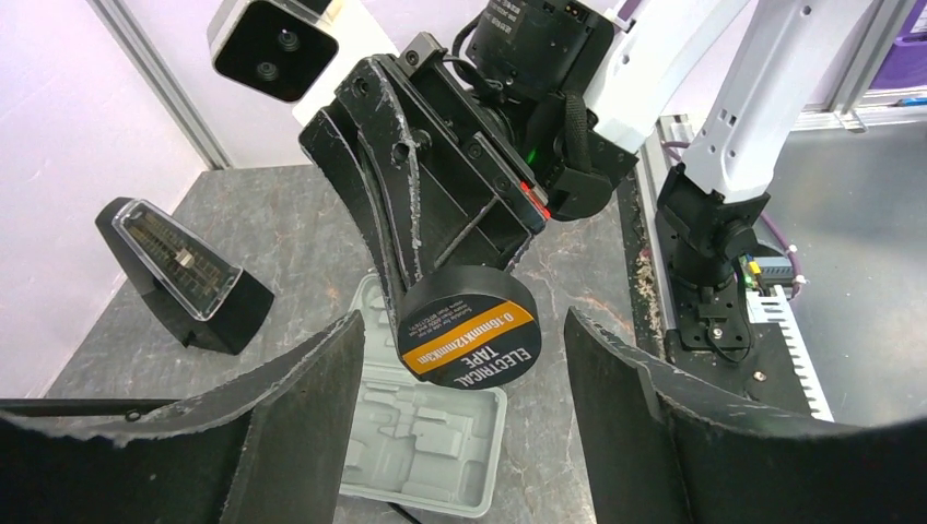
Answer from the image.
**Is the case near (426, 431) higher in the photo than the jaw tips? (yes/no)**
No

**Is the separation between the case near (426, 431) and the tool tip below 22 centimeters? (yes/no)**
No

